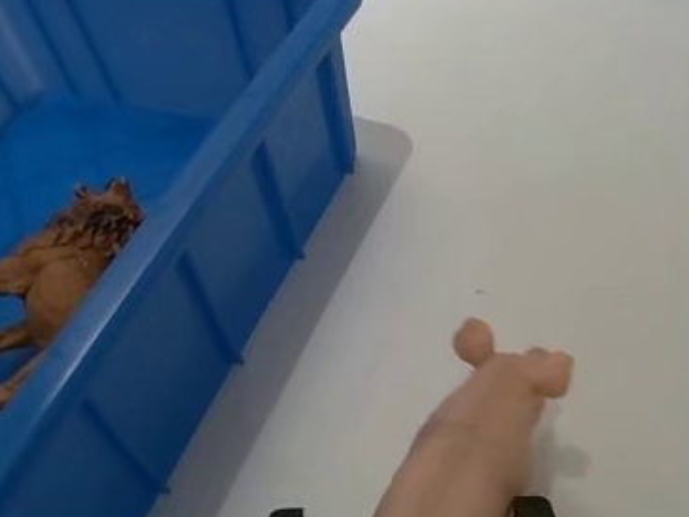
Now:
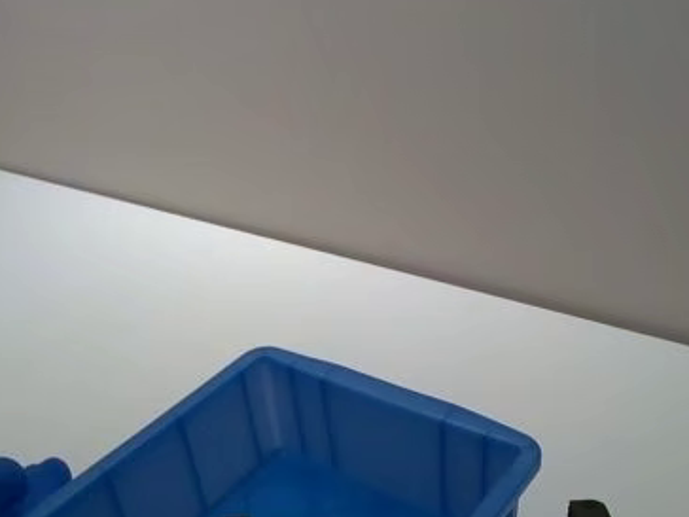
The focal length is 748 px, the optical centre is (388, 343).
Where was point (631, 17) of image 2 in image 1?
out of view
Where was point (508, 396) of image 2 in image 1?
out of view
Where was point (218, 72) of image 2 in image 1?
out of view
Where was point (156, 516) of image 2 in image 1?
out of view
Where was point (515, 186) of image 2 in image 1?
out of view
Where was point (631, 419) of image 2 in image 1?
out of view
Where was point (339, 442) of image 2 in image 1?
[106, 55]
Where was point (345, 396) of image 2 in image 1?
out of view
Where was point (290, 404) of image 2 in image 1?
[26, 15]
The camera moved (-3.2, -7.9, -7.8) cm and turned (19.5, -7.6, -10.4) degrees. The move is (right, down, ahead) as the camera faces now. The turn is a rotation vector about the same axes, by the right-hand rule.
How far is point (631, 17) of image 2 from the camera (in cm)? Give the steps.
Same point in image 1: out of view, so can't triangulate
Estimated depth ≈ 45.1 cm
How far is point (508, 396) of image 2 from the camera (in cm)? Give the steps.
Same point in image 1: out of view, so can't triangulate
Estimated depth ≈ 49.4 cm
